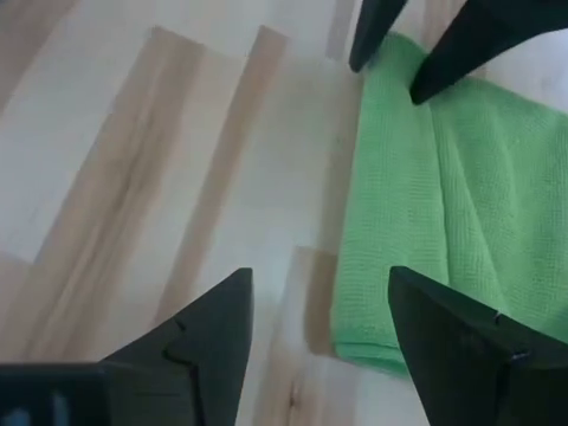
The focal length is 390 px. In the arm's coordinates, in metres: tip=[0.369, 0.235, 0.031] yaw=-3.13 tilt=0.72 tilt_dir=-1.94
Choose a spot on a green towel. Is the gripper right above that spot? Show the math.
Green towel: at (498, 202)
Going straight down, the gripper lands at: (274, 296)
Offset right in the picture: about 0.115 m
Offset up in the picture: about 0.049 m
Picture right, in the arm's axes = (cos(yaw), sin(yaw)) = (cos(-3.13), sin(-3.13)) = (-1.000, -0.012)
Picture up, in the arm's axes = (-sin(yaw), cos(yaw)) = (0.012, -1.000)
Move = offset right * picture right + offset up * picture up = 0.115 * (-1.000, -0.012) + 0.049 * (0.012, -1.000) = (-0.114, -0.050) m
New position = tip + move = (0.369, 0.235) + (-0.114, -0.050) = (0.255, 0.185) m
Distance to move = sqrt((-0.114)^2 + (-0.050)^2) = 0.124 m
Lined up (within 0.02 m)? 0.124 >= 0.02, so no
